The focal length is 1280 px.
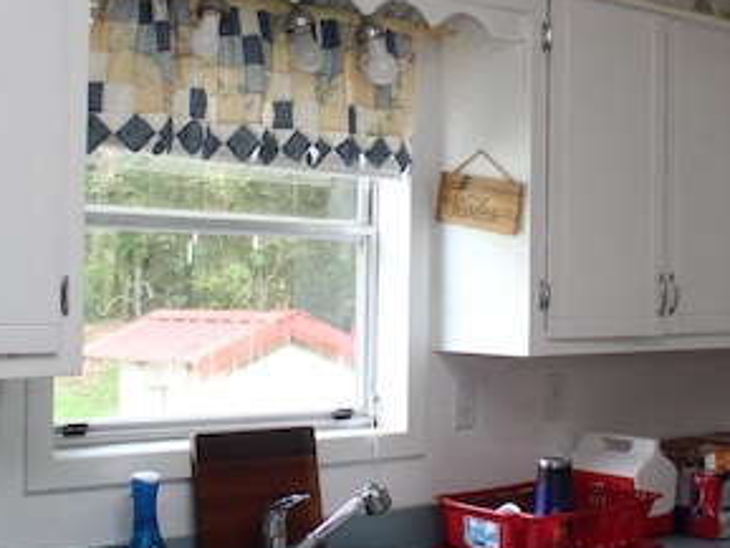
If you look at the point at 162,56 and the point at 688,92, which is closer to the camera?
the point at 162,56

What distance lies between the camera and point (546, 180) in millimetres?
2888

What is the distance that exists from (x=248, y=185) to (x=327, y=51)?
1.13 ft

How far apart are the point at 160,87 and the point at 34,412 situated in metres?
0.70

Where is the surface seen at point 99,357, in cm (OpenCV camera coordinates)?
(-54, 17, 262)

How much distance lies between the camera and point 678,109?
10.4 feet

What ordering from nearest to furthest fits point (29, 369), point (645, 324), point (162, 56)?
1. point (29, 369)
2. point (162, 56)
3. point (645, 324)

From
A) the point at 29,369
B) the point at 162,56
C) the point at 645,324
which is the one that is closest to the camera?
the point at 29,369

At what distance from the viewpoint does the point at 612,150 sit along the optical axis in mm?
3023

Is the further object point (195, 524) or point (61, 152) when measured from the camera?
point (195, 524)

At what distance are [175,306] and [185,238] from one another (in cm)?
15

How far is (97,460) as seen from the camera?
2471mm

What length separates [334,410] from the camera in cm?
298

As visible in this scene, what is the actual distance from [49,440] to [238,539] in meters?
0.45

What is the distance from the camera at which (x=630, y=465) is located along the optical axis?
10.3 ft

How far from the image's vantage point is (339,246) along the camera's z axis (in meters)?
3.02

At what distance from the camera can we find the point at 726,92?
3.31 m

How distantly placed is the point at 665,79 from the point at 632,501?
40.4 inches

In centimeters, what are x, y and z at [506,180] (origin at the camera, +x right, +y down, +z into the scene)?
(32, -21, 291)

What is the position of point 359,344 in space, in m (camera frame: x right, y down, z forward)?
(-0.01, 0.17, 3.04)

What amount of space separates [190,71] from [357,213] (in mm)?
601

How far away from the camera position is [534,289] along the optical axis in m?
2.86

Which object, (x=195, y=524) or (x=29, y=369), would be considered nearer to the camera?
(x=29, y=369)
